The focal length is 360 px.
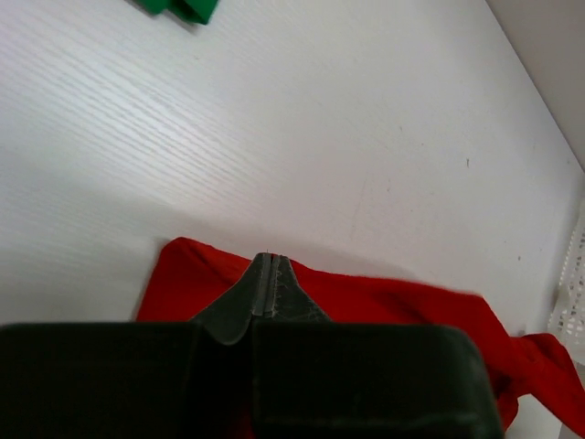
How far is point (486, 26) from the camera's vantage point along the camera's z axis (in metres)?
0.405

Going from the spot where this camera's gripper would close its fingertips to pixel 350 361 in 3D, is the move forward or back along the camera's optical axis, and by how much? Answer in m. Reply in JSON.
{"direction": "back", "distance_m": 0.117}

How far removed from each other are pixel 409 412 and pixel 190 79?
236mm

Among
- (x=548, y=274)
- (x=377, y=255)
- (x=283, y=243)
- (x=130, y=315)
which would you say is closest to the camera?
(x=130, y=315)

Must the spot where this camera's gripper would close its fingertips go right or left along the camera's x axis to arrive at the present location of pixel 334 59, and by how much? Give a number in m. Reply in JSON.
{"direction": "right", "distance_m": 0.045}

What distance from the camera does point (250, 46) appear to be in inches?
9.78

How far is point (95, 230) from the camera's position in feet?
0.674

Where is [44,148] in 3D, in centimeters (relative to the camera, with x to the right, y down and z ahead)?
(-12.8, -3.9, 18.8)

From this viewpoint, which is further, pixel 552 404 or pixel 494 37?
pixel 552 404

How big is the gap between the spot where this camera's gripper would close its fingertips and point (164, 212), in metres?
0.108

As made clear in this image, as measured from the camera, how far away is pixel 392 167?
0.343 meters

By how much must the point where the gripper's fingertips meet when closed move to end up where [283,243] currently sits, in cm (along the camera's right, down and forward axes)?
(0.4, -0.1, 13.2)

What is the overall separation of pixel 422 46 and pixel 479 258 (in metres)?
0.265

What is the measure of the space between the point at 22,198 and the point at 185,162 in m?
0.090

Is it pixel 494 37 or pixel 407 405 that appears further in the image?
pixel 494 37

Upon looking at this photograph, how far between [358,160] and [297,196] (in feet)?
0.238

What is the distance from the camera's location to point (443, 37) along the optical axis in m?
0.366

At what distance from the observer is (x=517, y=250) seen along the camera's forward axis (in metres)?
0.509

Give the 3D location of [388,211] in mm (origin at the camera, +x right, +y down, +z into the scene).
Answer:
(99, -11, 345)

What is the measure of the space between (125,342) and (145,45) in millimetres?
223

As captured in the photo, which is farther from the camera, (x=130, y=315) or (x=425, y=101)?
(x=425, y=101)

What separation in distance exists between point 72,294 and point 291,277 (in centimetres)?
15.3

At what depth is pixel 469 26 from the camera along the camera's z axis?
387 mm

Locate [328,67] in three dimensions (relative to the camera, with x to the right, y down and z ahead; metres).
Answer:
(0.035, -0.126, 0.288)

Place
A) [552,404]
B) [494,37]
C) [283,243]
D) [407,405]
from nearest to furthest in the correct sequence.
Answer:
[407,405]
[283,243]
[494,37]
[552,404]

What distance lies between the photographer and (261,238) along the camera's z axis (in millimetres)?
269

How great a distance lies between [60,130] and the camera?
19.1cm
